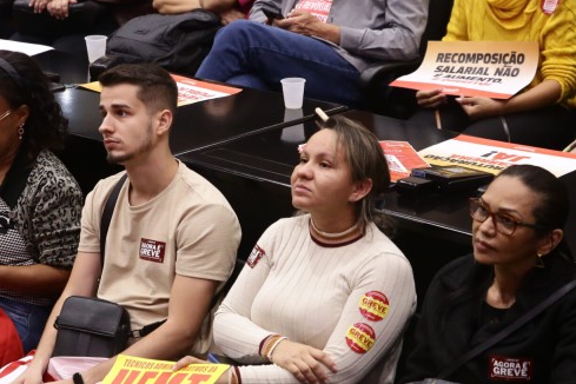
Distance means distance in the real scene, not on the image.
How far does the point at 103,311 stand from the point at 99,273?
0.65ft

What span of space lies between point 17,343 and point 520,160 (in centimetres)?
129

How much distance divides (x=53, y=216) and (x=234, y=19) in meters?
1.82

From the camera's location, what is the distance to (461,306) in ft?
8.85

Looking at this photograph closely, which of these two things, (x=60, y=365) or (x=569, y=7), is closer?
(x=60, y=365)

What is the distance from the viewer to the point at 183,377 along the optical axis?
9.17 ft

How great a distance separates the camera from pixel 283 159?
3462 mm

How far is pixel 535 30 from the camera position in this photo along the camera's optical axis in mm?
4324

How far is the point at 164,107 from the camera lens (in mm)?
3182

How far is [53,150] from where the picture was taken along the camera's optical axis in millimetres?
3521

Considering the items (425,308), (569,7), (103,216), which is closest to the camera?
(425,308)

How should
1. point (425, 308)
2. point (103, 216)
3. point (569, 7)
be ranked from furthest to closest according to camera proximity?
point (569, 7)
point (103, 216)
point (425, 308)

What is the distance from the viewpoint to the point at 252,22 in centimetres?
438

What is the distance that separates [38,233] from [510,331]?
1283 mm

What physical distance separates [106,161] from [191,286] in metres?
0.78

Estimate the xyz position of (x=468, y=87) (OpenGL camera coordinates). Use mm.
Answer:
(542, 314, -4224)

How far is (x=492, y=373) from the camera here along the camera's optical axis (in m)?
2.61

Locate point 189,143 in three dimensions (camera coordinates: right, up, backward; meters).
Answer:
(-0.26, 0.13, -3.59)

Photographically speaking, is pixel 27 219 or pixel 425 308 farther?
pixel 27 219

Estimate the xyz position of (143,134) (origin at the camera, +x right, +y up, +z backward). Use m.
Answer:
(-0.33, 0.13, -3.12)

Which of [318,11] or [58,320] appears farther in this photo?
[318,11]

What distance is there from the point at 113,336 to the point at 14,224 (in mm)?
475

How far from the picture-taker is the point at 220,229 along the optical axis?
10.1ft
